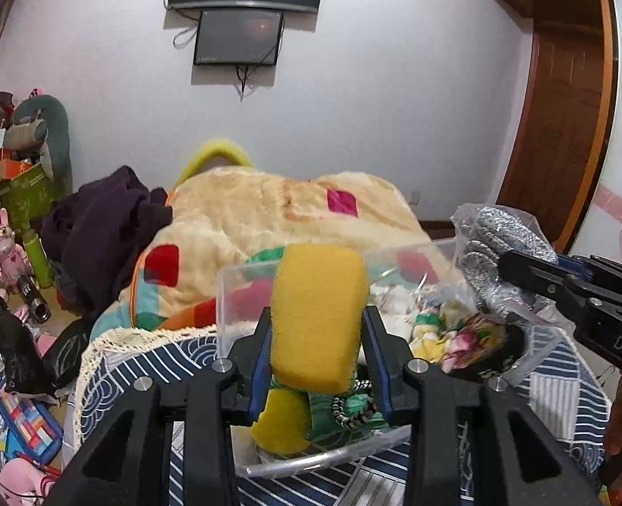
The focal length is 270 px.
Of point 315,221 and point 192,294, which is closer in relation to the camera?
point 192,294

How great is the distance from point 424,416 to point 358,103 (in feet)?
5.04

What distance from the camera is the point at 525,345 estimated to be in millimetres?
144

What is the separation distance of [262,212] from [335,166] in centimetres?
100.0

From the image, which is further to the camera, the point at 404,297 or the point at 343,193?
the point at 343,193

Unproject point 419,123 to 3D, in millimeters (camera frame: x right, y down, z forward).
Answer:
(669, -806, 1455)

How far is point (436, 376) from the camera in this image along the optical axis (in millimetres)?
69

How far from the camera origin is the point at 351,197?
0.71 m

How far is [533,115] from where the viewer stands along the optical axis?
1354 millimetres

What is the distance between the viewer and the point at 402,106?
1371mm

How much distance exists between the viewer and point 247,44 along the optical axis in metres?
0.94

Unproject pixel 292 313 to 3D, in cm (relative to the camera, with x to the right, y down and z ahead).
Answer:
(-0.7, 2.3, 10.3)

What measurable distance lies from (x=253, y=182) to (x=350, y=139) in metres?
0.96

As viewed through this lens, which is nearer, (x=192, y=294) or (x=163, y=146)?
(x=192, y=294)

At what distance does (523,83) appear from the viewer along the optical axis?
1.34 metres

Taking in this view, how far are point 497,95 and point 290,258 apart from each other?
7.394 ft

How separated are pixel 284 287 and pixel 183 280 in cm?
42.9

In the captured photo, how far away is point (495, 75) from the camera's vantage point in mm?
1333

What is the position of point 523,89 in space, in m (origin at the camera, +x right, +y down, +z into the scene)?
(1.691, -1.304, 1.365)

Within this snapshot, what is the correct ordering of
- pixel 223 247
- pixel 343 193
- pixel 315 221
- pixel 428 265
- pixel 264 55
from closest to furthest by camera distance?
pixel 428 265
pixel 223 247
pixel 315 221
pixel 343 193
pixel 264 55

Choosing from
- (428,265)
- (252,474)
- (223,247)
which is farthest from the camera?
(223,247)

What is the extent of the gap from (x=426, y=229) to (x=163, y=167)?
5.967ft

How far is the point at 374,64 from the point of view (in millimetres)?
1189
